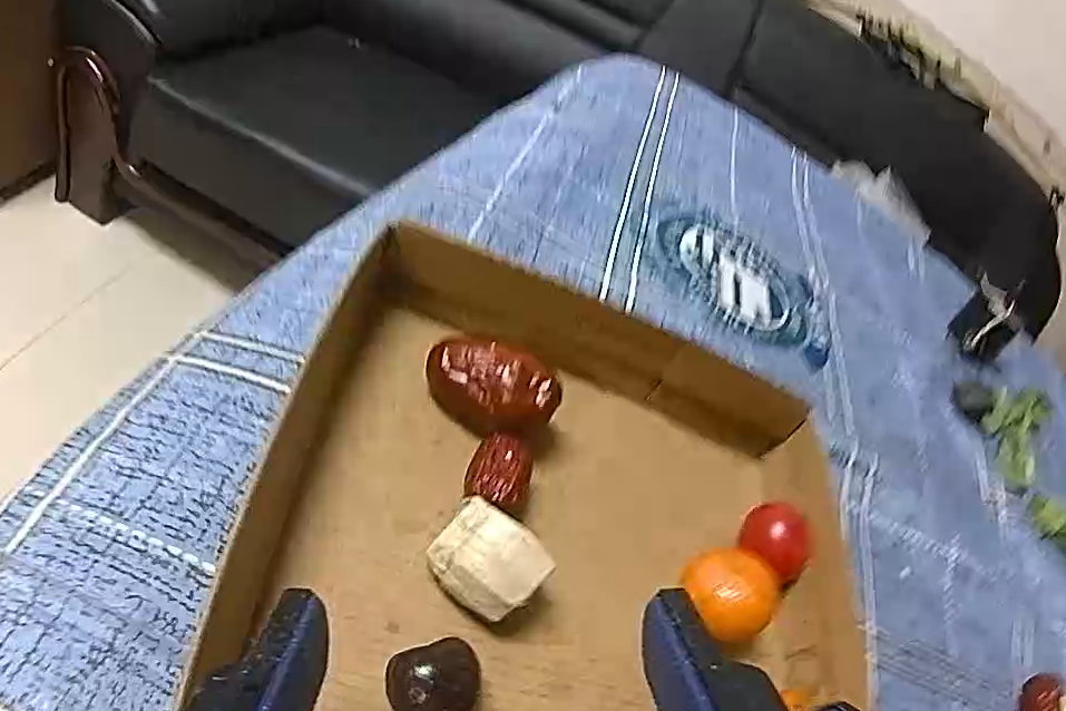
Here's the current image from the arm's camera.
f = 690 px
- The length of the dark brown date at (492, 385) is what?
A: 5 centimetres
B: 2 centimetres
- A
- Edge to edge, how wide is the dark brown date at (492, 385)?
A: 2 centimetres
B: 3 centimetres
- B
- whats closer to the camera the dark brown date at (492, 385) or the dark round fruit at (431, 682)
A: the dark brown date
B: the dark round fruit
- B
